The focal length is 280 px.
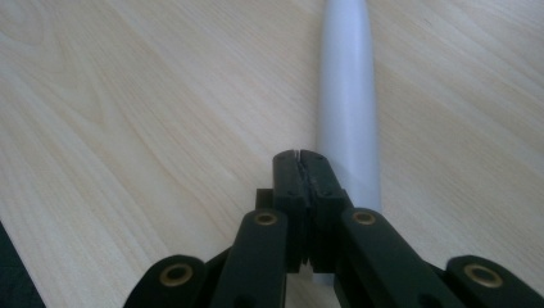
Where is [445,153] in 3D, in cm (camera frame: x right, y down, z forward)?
(8.2, 0.0, 13.0)

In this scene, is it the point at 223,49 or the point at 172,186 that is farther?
the point at 223,49

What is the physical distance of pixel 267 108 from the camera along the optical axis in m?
0.144

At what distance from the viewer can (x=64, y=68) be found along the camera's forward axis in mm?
162

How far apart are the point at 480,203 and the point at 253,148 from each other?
10.4cm

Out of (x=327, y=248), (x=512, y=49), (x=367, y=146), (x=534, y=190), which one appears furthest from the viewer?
(x=512, y=49)

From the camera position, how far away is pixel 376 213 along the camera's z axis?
7.2 cm

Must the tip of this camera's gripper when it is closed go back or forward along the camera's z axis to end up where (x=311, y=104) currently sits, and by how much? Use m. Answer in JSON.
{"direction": "forward", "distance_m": 0.031}

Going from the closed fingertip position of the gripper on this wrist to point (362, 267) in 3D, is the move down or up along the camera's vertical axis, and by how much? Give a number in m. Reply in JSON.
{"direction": "down", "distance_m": 0.017}

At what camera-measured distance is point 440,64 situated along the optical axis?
0.147 m

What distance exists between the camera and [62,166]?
0.459 ft

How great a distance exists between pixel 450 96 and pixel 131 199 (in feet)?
0.541

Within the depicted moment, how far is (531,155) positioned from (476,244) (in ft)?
0.168

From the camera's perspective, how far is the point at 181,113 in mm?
146

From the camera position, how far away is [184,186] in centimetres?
13.2

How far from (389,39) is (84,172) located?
0.176 metres

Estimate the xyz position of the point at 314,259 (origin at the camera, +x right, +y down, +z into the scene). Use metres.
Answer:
(0.012, 0.029, 0.077)

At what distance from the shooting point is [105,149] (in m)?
0.142

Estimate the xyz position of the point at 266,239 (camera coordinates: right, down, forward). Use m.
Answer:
(-0.001, 0.019, 0.063)

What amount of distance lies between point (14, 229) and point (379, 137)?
0.583ft

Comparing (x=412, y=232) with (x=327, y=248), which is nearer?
(x=327, y=248)

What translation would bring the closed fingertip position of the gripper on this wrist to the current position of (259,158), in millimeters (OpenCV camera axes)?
(-14, -4, 22)

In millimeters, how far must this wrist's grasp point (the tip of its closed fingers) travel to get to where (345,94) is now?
44

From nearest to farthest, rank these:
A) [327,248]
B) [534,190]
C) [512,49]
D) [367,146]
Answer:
[327,248]
[367,146]
[534,190]
[512,49]

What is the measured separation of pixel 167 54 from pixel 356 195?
13.2 cm

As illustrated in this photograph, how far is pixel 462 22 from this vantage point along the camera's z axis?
0.155 m

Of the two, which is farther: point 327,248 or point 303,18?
point 303,18
